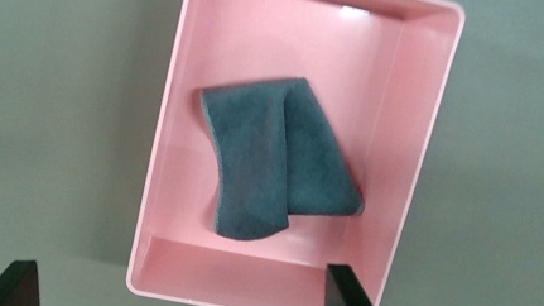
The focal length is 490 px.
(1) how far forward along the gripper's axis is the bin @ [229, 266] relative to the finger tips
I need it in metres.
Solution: 0.348 m
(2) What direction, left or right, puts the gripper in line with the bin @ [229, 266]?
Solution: right
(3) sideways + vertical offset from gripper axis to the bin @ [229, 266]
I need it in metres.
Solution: 0.025 m to the right, 0.165 m down
